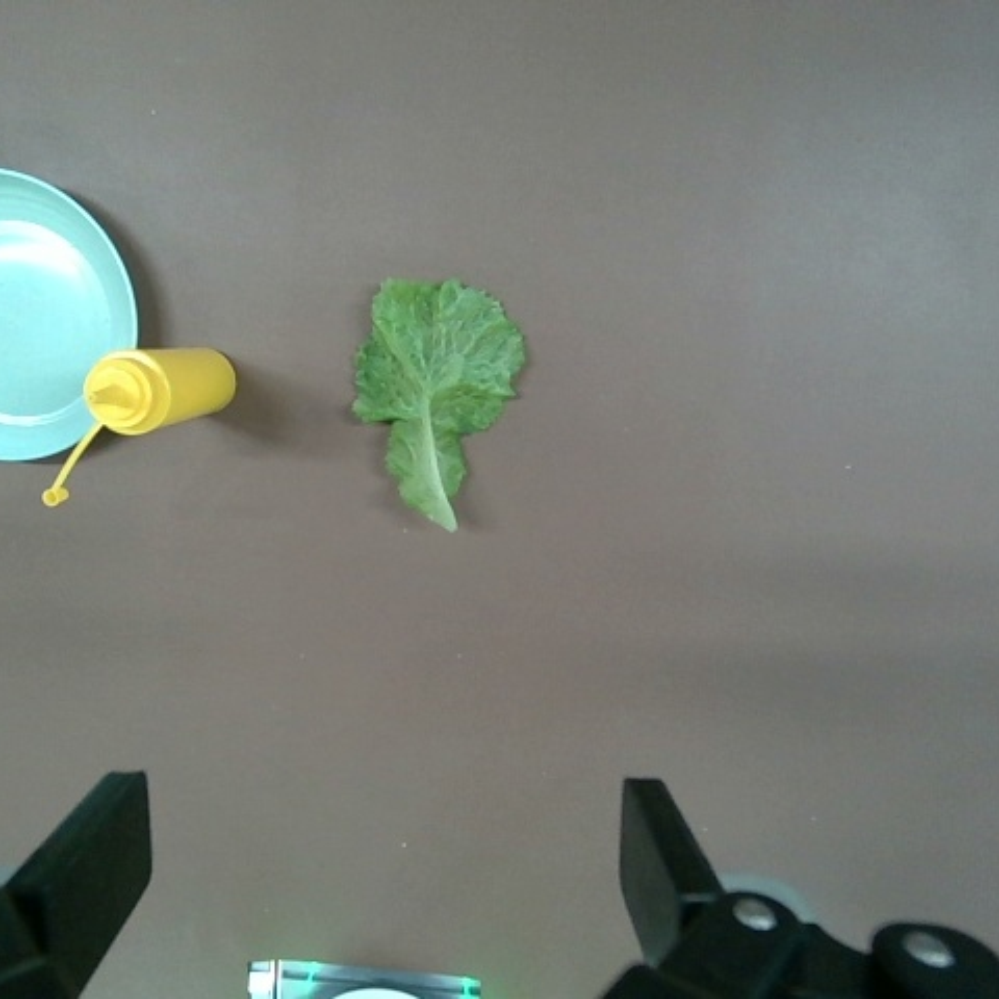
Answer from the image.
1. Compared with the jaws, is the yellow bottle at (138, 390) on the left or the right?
Left
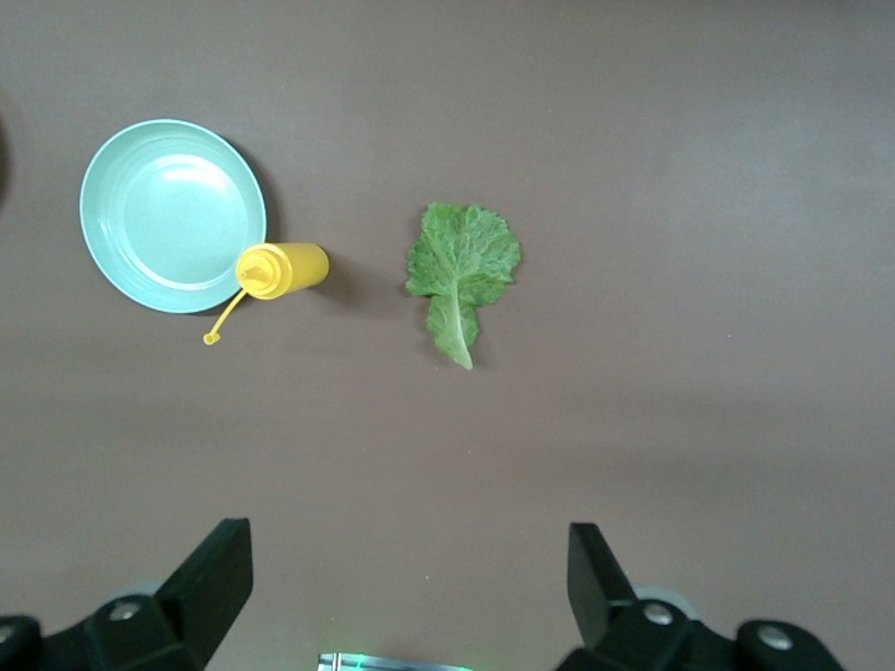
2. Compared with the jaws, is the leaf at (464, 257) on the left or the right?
Right
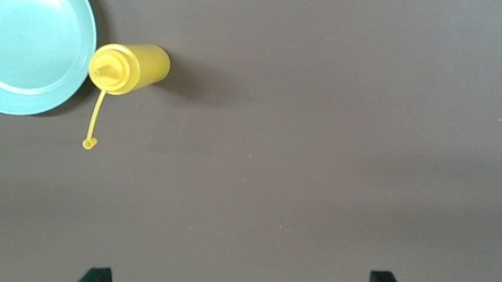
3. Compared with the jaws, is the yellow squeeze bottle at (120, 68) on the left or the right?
Left
